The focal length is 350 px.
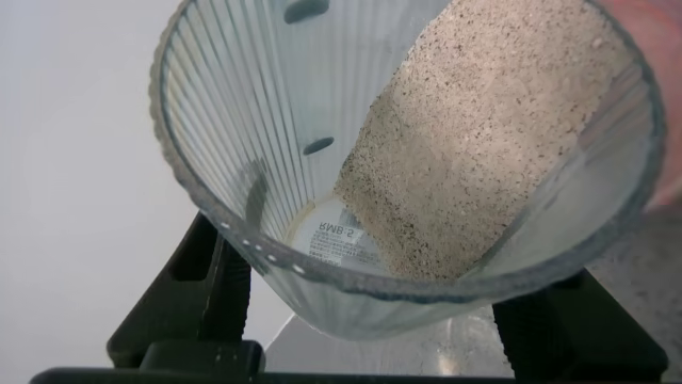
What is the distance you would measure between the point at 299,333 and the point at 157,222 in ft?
1.25

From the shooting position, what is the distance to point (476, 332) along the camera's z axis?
33.4 cm

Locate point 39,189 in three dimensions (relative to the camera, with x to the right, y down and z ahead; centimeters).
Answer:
(-34.9, -0.2, 40.4)

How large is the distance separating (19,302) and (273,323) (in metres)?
0.42

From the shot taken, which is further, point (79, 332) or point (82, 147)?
point (79, 332)

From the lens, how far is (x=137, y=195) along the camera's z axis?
43.3cm

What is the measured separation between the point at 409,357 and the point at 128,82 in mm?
438

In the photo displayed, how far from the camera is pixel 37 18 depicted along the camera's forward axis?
0.31 metres

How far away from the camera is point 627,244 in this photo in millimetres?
236

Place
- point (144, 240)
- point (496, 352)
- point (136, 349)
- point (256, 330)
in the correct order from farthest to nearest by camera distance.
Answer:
point (256, 330) > point (144, 240) > point (496, 352) > point (136, 349)

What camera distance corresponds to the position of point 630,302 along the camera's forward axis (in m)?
0.23

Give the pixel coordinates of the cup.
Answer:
(245, 127)

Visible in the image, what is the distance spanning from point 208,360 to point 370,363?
0.47 meters

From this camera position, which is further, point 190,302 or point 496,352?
point 496,352

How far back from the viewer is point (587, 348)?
0.07 m

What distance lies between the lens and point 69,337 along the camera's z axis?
57.1 centimetres

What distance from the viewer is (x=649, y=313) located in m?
0.22

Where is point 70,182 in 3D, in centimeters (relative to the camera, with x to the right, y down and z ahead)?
(-31.4, -0.9, 40.7)
